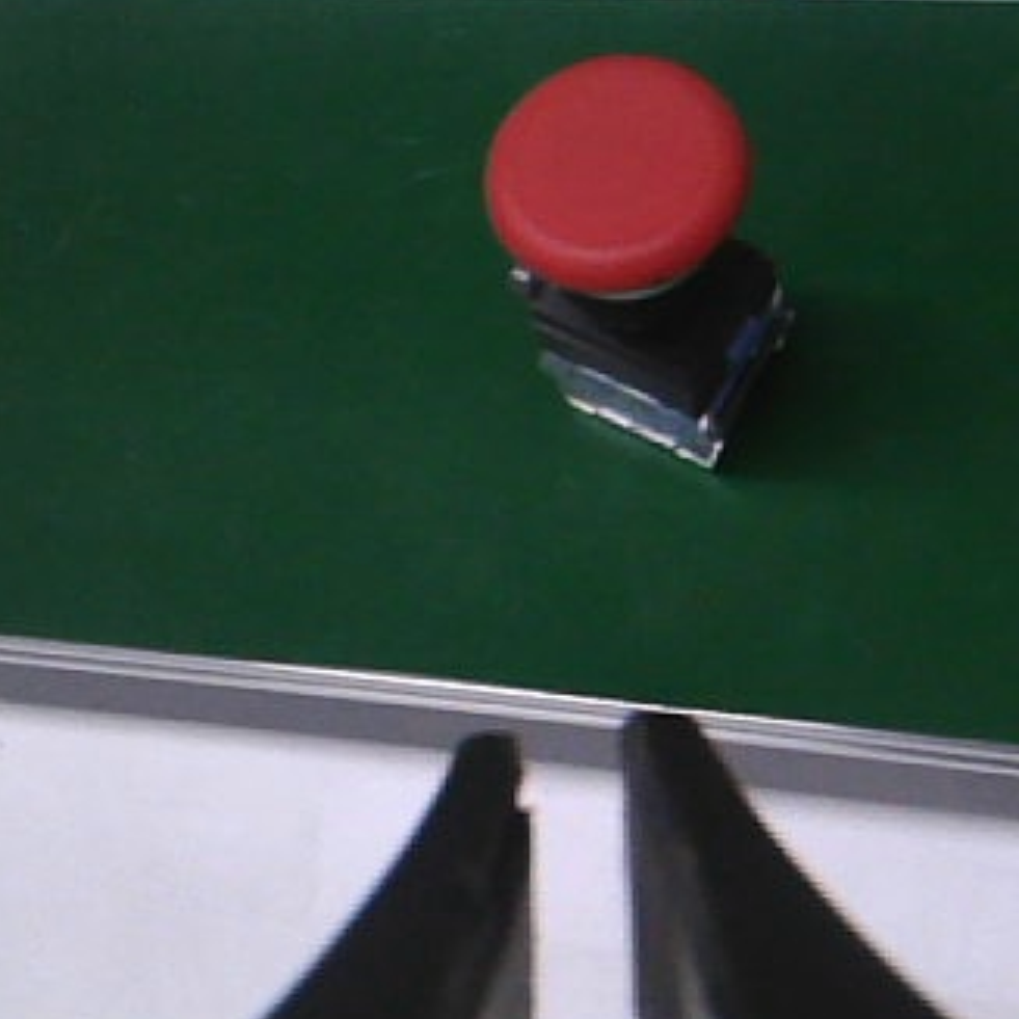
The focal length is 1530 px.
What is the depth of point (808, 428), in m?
0.27
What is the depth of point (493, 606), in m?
0.27
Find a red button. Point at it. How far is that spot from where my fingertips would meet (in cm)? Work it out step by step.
Where the fingertips would meet: pixel (602, 849), depth ≈ 11.7 cm
Red button: pixel (618, 169), depth ≈ 20.7 cm
Ahead = object depth − fingertip depth = 20.7 − 11.7 = 9.0 cm
Right of the fingertips ≈ 0.5 cm
Down from the fingertips ≈ -6.7 cm
Distance = √(ahead² + right² + down²) = √(9.0² + 0.5² + (-6.7)²) = 11.2 cm
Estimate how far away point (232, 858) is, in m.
0.33
